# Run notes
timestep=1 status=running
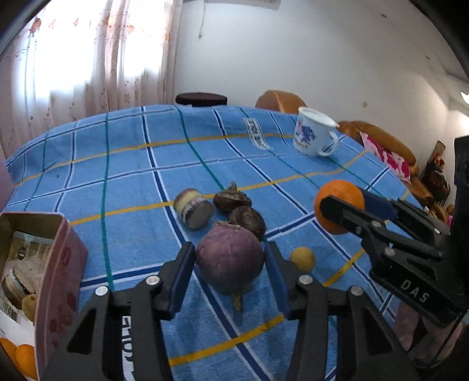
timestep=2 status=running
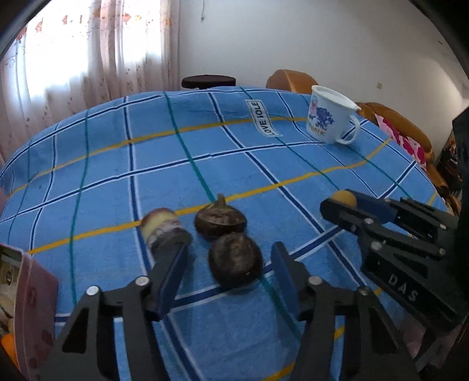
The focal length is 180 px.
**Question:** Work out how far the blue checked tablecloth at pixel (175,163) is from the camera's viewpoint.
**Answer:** 214 millimetres

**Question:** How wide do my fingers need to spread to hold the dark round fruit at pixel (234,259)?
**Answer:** 38 millimetres

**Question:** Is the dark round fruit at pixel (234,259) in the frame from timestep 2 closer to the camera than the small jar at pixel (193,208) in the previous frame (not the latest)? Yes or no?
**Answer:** yes

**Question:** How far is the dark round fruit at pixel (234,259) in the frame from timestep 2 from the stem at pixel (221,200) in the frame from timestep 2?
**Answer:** 51 millimetres

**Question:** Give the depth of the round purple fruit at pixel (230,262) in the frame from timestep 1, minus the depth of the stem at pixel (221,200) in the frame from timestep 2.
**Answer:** -41 millimetres

